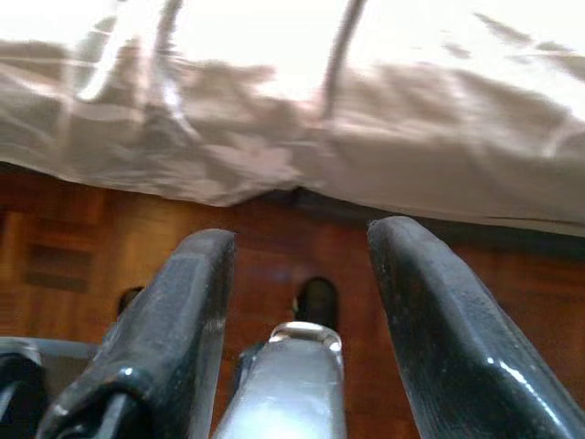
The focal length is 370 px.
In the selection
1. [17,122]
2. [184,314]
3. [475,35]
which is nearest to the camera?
[184,314]

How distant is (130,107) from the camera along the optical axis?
0.924 feet

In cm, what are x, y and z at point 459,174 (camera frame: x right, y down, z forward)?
(14.2, -3.5, 30.3)

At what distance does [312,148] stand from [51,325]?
0.721 meters

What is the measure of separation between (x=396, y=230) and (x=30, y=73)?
0.311 m

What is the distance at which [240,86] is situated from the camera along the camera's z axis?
0.868ft

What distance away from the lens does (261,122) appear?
0.278 metres

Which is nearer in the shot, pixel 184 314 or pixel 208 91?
pixel 184 314

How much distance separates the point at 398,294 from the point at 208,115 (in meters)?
0.237

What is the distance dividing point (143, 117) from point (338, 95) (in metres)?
0.151

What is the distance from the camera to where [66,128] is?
0.984 feet

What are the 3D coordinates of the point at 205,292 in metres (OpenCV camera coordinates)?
(-0.015, 0.014, 0.067)

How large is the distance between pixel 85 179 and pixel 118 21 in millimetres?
197

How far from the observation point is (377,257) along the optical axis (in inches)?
3.81

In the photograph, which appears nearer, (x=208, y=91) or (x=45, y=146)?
(x=208, y=91)

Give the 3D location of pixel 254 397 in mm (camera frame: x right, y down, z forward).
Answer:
(-19, 101, 203)

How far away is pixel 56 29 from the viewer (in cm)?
26.8

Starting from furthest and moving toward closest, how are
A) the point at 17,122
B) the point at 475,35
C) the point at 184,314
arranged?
the point at 17,122 > the point at 475,35 > the point at 184,314

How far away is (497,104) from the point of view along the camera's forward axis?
25.5 cm

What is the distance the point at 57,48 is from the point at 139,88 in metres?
0.065

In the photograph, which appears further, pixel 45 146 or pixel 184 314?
pixel 45 146

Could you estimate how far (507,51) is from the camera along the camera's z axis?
0.809 ft

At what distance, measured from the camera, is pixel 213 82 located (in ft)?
0.873
